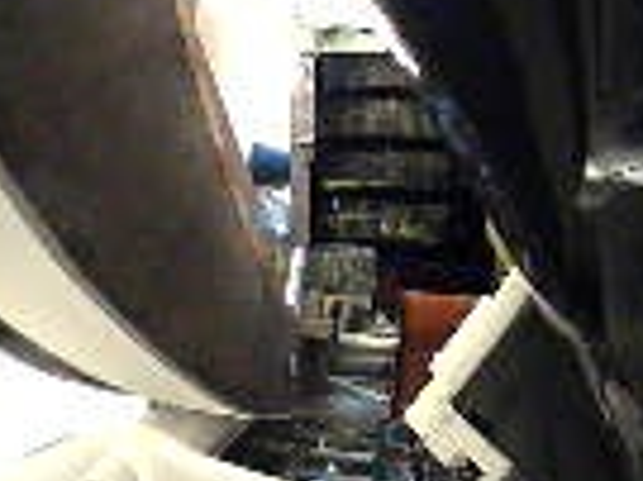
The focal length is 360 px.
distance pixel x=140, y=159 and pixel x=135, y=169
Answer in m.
0.07 m
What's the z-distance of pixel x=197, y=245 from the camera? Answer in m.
2.54 m
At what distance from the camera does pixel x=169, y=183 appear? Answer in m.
2.21 m
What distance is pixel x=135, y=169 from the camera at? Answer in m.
1.92 m
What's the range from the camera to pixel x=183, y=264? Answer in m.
2.40 m
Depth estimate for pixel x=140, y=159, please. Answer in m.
1.95 m
